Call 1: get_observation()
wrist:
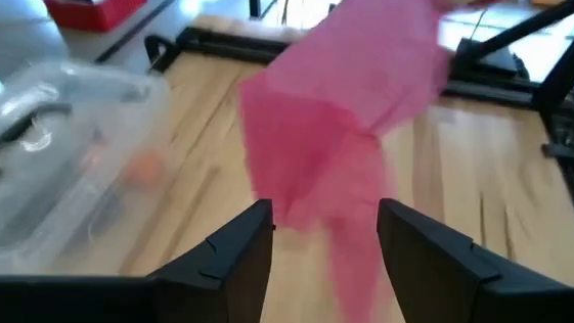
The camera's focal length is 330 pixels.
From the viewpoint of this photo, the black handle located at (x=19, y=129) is 0.361 m away.
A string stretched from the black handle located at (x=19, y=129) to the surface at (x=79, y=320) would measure 0.427 m.
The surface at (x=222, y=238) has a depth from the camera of 0.076 m.
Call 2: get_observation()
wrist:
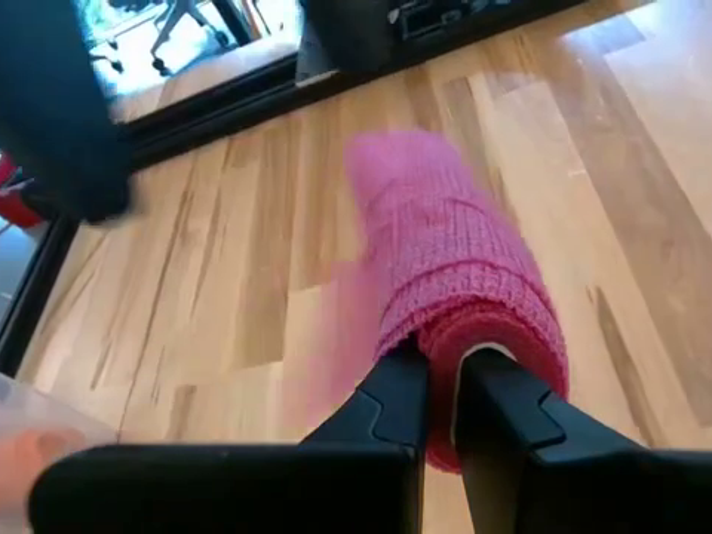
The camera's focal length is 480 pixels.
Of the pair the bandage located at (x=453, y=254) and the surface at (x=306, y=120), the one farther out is the surface at (x=306, y=120).
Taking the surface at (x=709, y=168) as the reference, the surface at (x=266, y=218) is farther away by 0.142 m.
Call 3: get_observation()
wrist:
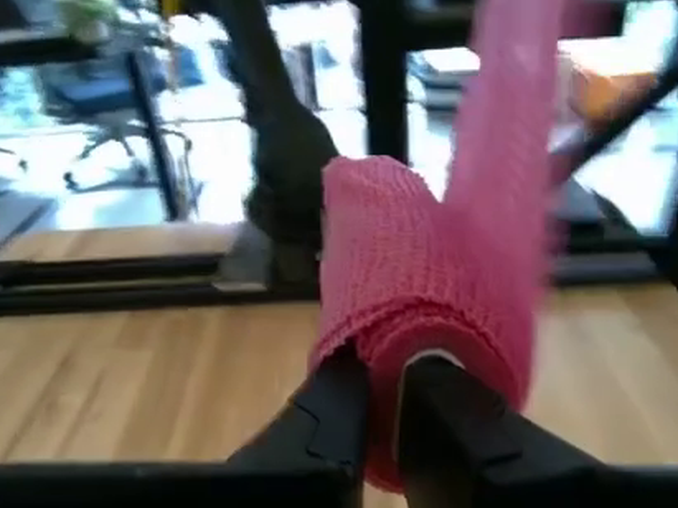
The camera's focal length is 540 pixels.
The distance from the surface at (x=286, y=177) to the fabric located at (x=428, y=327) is 0.377 m.
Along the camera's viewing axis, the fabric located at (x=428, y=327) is 0.090 m out.
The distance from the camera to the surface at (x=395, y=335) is 0.090 m.
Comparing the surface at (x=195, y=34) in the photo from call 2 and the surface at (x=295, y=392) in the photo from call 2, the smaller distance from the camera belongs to the surface at (x=295, y=392) in the photo from call 2.
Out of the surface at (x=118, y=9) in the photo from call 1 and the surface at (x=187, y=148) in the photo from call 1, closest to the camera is the surface at (x=187, y=148) in the photo from call 1.
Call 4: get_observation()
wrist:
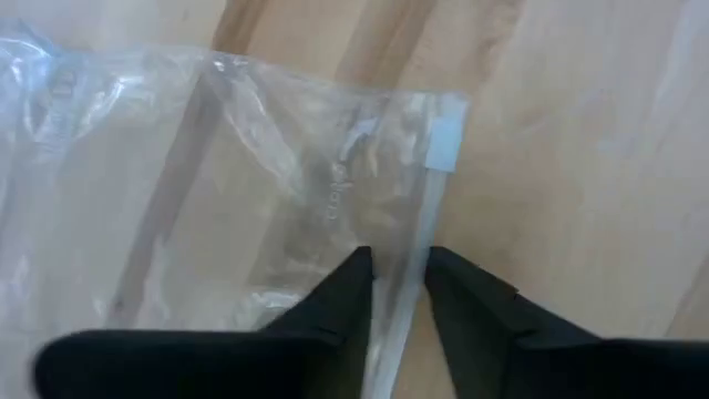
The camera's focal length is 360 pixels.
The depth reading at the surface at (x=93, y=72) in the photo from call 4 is 0.100 m.
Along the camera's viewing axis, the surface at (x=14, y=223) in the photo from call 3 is 2.394 m out.
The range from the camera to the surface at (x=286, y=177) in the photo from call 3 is 0.454 m.
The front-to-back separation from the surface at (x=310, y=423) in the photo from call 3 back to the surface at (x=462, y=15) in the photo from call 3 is 0.682 m.
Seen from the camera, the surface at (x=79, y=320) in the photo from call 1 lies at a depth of 0.037 m.
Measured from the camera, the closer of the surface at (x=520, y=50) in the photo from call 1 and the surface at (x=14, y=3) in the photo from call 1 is the surface at (x=520, y=50) in the photo from call 1.
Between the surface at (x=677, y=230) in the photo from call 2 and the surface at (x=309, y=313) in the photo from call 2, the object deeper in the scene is the surface at (x=309, y=313) in the photo from call 2.
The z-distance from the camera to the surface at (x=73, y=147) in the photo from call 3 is 2.966 m.
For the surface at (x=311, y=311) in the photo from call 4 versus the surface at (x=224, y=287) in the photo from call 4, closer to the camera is the surface at (x=311, y=311) in the photo from call 4.
